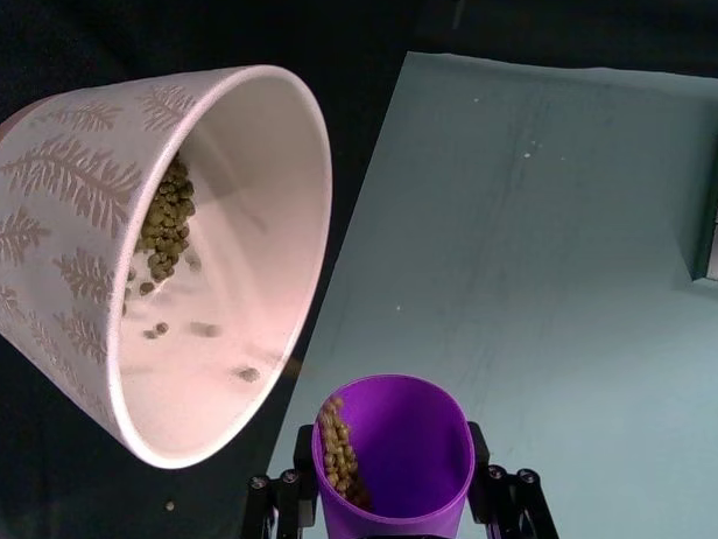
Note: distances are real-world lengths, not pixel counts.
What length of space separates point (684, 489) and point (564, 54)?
0.714 meters

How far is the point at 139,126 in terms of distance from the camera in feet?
0.351

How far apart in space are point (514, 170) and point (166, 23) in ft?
2.350

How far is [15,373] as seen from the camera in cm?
16.8

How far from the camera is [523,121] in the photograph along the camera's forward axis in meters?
0.829

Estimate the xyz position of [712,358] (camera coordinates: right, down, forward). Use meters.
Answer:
(0.541, 0.136, 0.696)

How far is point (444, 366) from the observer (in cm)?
76.0

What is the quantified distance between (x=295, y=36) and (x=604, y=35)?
26.52 inches

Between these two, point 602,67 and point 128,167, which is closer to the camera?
point 128,167

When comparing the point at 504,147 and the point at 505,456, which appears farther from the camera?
the point at 504,147

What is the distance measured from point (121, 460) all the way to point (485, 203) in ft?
2.295

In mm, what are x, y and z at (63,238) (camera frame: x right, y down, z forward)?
(-68, -7, 105)

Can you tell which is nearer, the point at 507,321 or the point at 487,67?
the point at 507,321

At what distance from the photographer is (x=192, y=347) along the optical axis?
0.200 meters

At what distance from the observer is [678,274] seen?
729 millimetres

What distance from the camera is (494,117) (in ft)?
2.759

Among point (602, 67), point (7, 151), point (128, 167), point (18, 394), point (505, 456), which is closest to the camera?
point (128, 167)

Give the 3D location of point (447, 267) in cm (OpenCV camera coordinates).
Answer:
(15.2, -0.3, 79.4)

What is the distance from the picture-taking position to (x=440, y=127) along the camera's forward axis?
2.805 ft

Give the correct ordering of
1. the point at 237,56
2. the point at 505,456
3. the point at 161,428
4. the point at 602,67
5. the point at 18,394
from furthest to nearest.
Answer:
the point at 602,67
the point at 505,456
the point at 237,56
the point at 18,394
the point at 161,428

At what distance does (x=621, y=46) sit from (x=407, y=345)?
0.611m

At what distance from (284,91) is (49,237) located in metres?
0.083

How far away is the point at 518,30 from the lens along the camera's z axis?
2.562 feet
